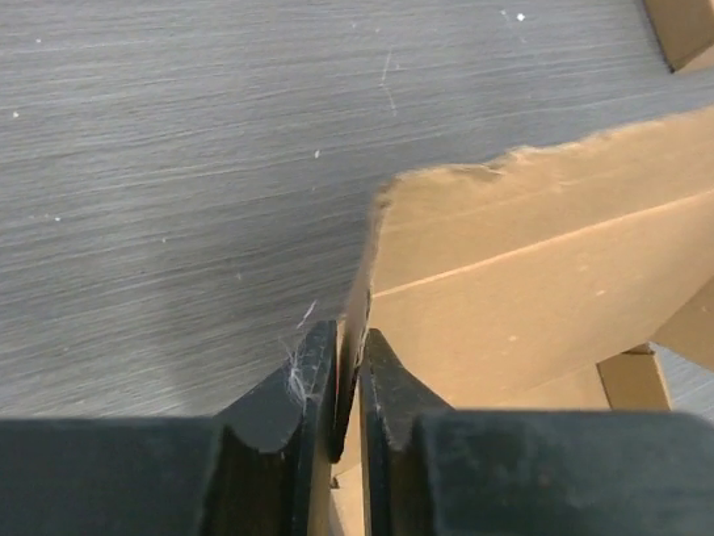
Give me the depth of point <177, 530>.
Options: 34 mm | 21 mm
34 mm
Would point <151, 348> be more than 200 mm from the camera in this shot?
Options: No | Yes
Yes
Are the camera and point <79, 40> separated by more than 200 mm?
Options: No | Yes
Yes
